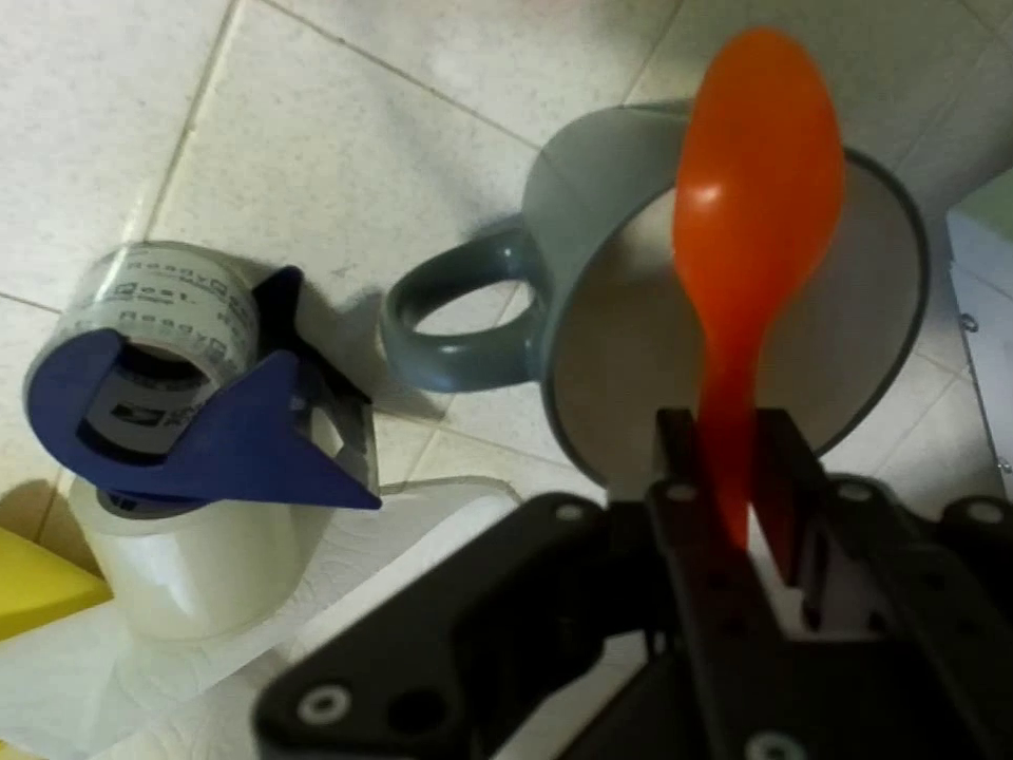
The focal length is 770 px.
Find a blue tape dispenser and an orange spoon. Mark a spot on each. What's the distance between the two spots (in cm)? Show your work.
Blue tape dispenser: at (130, 413), depth ≈ 21.7 cm
Orange spoon: at (763, 156), depth ≈ 13.7 cm
Offset across the image ≈ 16.6 cm
Depth offset = 21.7 − 13.7 = 8.0 cm
Straight-line distance = √(offset across the image² + depth offset²) = √(16.6² + 8.0²) = 18.4 cm
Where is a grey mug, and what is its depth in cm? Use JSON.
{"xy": [598, 341], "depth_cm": 17.2}
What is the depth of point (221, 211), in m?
0.225
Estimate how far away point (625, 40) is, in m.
0.232
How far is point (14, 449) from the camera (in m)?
0.245
